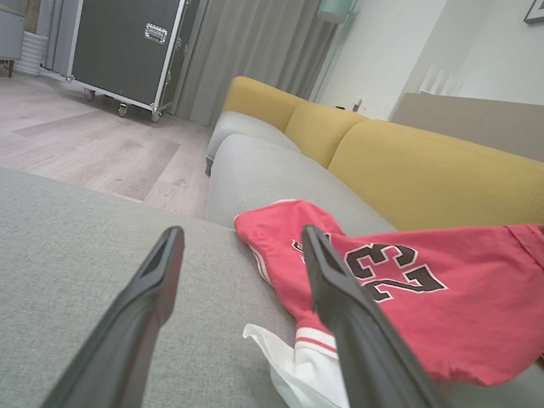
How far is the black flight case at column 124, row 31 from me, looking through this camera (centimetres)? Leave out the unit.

213.7

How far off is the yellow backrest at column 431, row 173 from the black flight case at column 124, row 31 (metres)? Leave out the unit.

2.282

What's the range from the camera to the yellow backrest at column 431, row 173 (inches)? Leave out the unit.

39.9

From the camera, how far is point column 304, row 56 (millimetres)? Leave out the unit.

3486

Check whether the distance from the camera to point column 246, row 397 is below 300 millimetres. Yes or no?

yes

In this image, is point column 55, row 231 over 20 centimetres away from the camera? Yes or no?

yes

